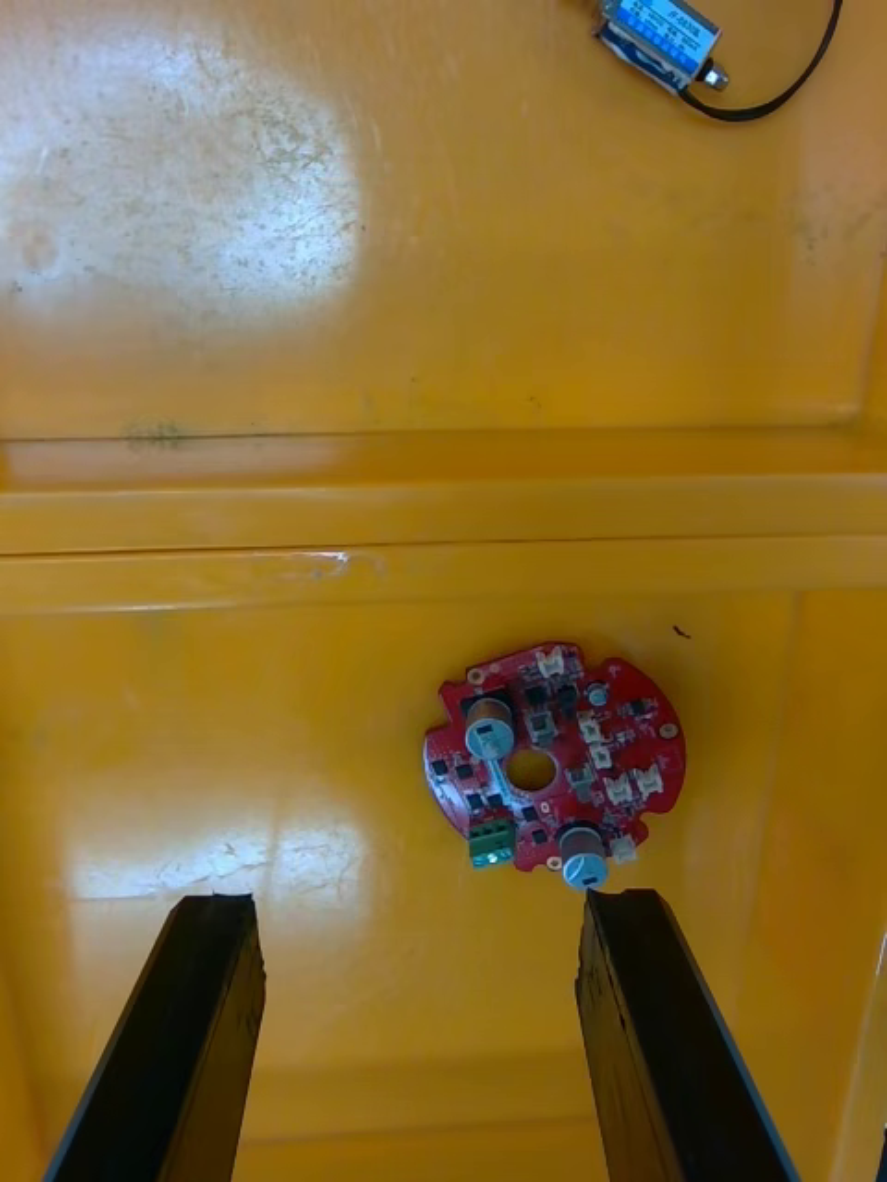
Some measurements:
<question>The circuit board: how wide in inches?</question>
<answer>4 in, roughly.</answer>
